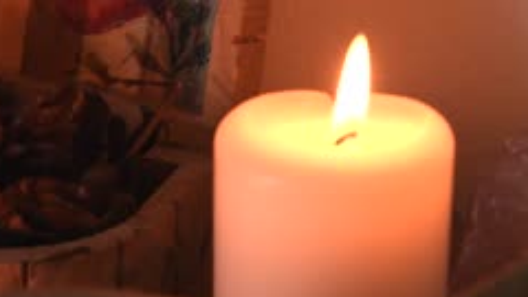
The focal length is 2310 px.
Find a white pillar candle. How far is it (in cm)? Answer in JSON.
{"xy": [333, 212], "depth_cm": 65.6}
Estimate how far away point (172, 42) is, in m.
0.768
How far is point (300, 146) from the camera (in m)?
0.668
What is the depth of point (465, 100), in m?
0.746
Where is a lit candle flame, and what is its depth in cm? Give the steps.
Position in the image: (353, 91)
Edges: (342, 141), (364, 36)
Apparent span = sqrt((364 - 342)^2 + (141 - 36)^2) = 107 px
Actual span: about 3.2 cm
Depth = focal length * actual span / apparent span = 2310 * 3.2 / 107 = 69.1 cm
